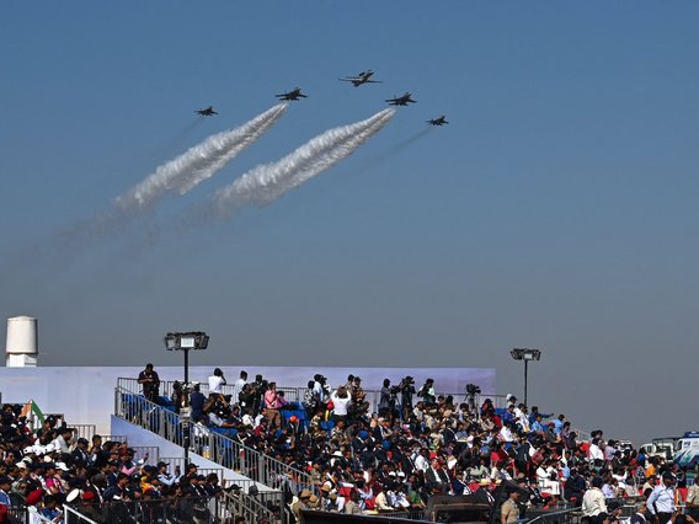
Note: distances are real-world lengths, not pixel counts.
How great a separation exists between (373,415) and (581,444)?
24.9 feet

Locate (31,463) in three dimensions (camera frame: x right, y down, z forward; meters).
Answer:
(-6.01, 3.80, 28.72)

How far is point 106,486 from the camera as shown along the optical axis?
92.7 feet

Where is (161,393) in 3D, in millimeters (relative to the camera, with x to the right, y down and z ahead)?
(-5537, 3868, 44847)

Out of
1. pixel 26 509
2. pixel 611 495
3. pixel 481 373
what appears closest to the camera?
pixel 26 509

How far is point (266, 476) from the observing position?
3608 cm

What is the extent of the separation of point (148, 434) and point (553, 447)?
40.1 feet

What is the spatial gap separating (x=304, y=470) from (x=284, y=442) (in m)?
1.62

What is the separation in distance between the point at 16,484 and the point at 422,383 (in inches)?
1004

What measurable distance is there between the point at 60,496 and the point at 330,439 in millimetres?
15563

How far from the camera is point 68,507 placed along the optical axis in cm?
2428

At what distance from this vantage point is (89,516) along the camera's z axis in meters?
24.7

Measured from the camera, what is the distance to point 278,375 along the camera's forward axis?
4805 centimetres

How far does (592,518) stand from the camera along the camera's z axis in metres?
29.0

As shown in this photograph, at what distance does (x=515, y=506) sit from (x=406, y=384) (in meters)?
20.1

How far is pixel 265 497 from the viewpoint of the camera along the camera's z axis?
3078cm

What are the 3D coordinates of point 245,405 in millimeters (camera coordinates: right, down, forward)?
(-2835, 3909, 41424)

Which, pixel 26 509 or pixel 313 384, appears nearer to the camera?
pixel 26 509

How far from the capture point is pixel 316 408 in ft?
140

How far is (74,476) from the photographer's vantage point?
28.0 m

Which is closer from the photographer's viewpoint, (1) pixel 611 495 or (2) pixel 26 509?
(2) pixel 26 509

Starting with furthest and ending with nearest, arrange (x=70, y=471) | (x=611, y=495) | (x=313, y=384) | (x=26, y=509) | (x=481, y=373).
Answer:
1. (x=481, y=373)
2. (x=313, y=384)
3. (x=611, y=495)
4. (x=70, y=471)
5. (x=26, y=509)

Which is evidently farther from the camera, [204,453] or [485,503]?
[204,453]
